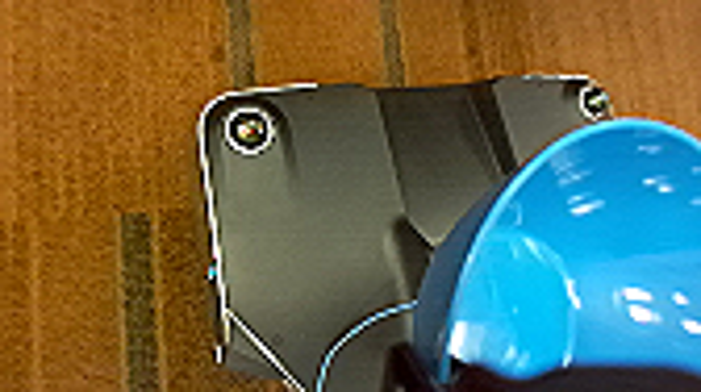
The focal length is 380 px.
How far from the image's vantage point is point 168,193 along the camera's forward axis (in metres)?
0.696

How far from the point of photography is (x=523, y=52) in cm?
96.0

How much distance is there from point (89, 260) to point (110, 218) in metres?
0.078

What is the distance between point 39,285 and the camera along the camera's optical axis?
0.630m

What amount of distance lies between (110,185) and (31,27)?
29.8 cm

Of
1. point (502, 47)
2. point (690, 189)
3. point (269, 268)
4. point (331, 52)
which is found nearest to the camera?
point (690, 189)

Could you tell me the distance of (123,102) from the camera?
694mm

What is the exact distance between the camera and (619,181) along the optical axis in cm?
15.8

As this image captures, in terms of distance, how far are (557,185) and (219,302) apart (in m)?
0.349

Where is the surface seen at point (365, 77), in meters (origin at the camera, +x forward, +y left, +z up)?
(0.835, -0.032, 0.263)

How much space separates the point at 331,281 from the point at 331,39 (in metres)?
0.573

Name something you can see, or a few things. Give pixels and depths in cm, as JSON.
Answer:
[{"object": "blue bowl", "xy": [586, 252], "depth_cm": 17.8}]

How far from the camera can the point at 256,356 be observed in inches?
15.55

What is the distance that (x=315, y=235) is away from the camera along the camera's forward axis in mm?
434

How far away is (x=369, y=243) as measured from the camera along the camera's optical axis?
44.6cm

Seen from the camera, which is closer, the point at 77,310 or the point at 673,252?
the point at 673,252

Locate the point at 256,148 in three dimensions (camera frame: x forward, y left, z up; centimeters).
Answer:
(43.4, 10.7, 5.5)

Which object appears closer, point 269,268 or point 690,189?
point 690,189
